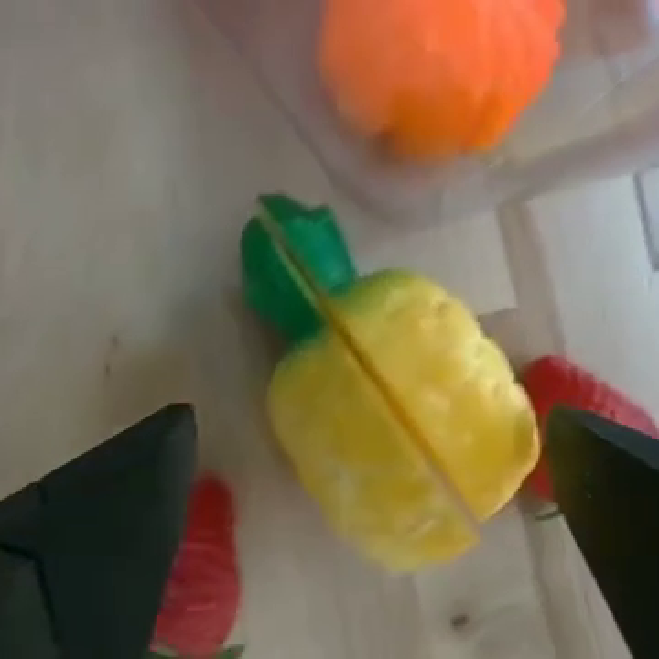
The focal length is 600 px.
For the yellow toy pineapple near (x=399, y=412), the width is 1.8 in.
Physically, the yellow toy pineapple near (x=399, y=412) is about 2.9 in in length.
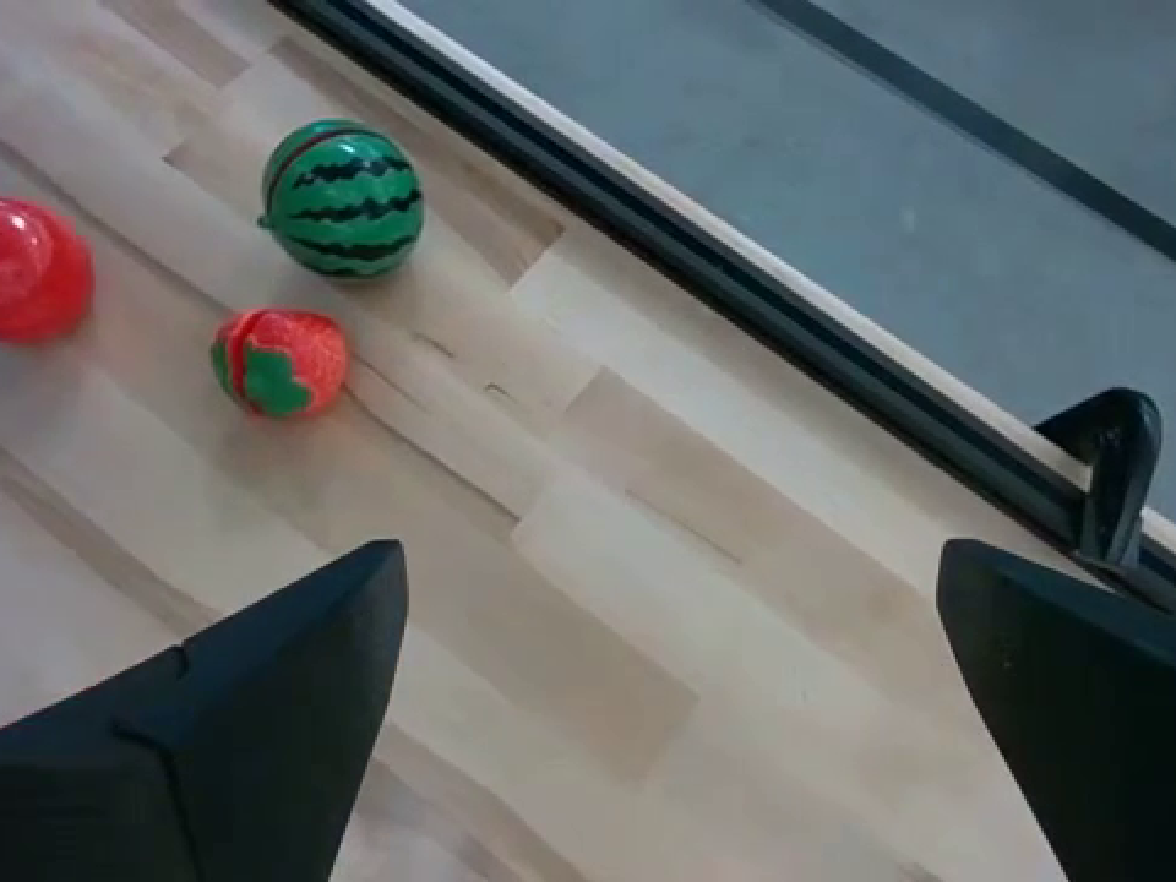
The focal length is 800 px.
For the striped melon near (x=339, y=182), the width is 2.3 in.
